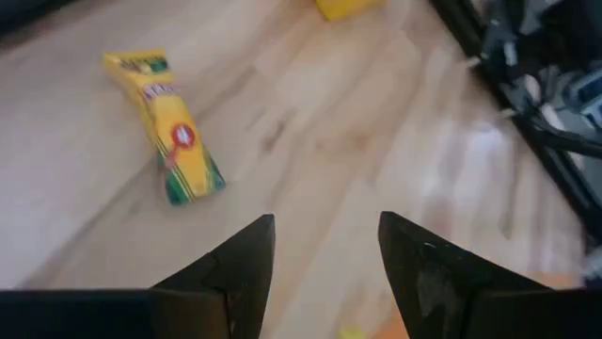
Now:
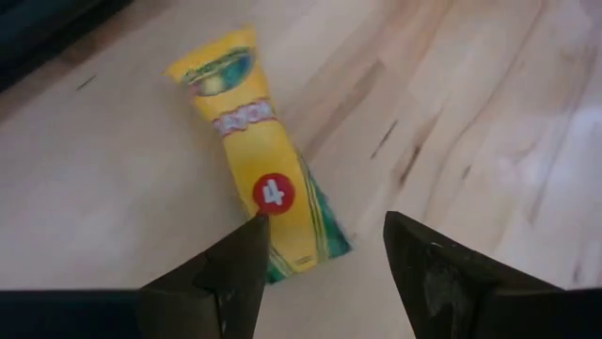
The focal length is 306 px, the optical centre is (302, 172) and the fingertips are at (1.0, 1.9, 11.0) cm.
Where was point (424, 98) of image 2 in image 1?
[287, 95]
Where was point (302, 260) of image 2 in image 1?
[198, 185]
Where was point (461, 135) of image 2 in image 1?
[315, 122]
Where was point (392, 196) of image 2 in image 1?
[260, 156]
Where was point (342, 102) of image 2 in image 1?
[225, 90]
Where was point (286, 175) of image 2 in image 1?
[190, 127]
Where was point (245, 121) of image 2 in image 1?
[160, 93]
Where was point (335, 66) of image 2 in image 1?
[220, 66]
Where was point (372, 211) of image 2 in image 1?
[245, 165]
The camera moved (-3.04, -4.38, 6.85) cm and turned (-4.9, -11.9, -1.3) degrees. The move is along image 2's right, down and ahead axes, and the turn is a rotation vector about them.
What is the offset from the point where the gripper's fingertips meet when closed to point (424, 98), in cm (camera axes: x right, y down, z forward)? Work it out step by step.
In image 1: (287, 95)
Lens distortion: small
Without the rotation = (287, 95) rotated by (4.9, 11.9, 1.3) degrees = (354, 66)
Disparity in x = 354 - 424 = -70 px
Pixels from centre = 354 - 302 = 52 px
Depth = (focal length * move right - pixels from centre * move ahead) / disparity = (306 * (-3.04) - 52 * 6.85) / (-70) = (-930.24 - 356.2) / (-70) = -1286.44 / (-70) = 18.4 cm
Right of the camera = (x - centre x) * depth / focal length = (424 - 302) * 18.4 / 306 = 7.3 cm
Down from the camera = (y - centre y) * depth / focal length = (98 - 172) * 18.4 / 306 = -4.4 cm
From the fingertips = (right, down, depth) - fingertips = (7.3, -4.4, 18.4) - (1.0, 1.9, 11.0) = (6.3, -6.3, 7.4) cm
If I closed now, would that point be between the fingertips? no
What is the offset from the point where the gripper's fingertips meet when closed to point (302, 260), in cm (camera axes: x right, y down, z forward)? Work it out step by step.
In image 1: (198, 185)
Lens distortion: small
Without the rotation = (198, 185) rotated by (4.9, 11.9, 1.3) degrees = (265, 157)
Disparity in y = 157 - 260 = -103 px
Pixels from centre = 157 - 172 = -15 px
Depth = (focal length * move down - pixels from centre * move ahead) / disparity = (306 * (-4.38) - (-15) * 6.85) / (-103) = (-1340.28 - (-102.75)) / (-103) = -1237.53 / (-103) = 12.0 cm
Right of the camera = (x - centre x) * depth / focal length = (302 - 302) * 12.0 / 306 = 0.0 cm
Down from the camera = (y - centre y) * depth / focal length = (260 - 172) * 12.0 / 306 = 3.5 cm
From the fingertips = (right, down, depth) - fingertips = (0.0, 3.5, 12.0) - (1.0, 1.9, 11.0) = (-1.0, 1.6, 1.0) cm
If I closed now, would that point be between the fingertips? maybe
